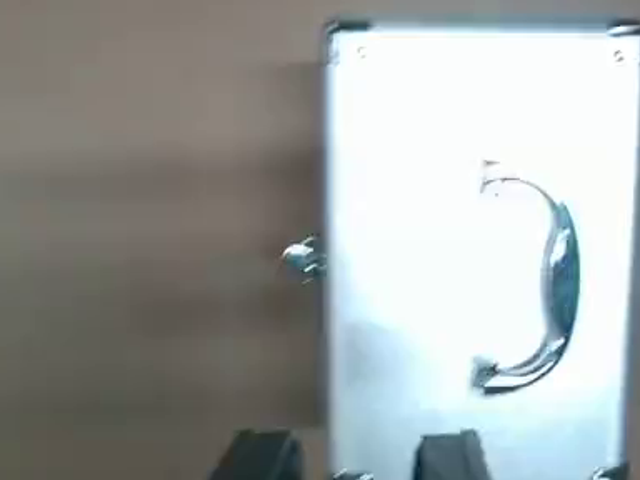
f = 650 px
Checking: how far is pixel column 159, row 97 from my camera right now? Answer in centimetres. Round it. Somewhere near 47 centimetres.
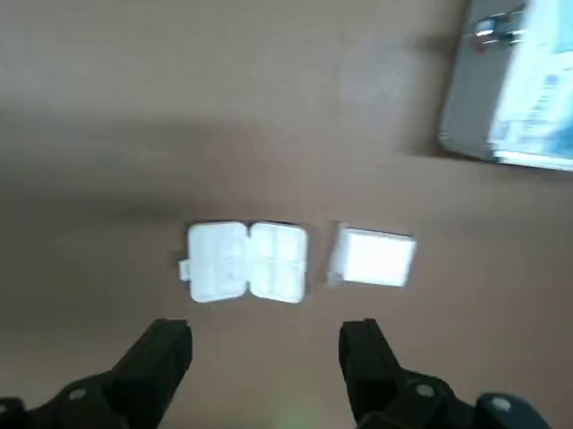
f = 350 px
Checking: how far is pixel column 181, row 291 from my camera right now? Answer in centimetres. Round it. Somewhere near 52 centimetres.
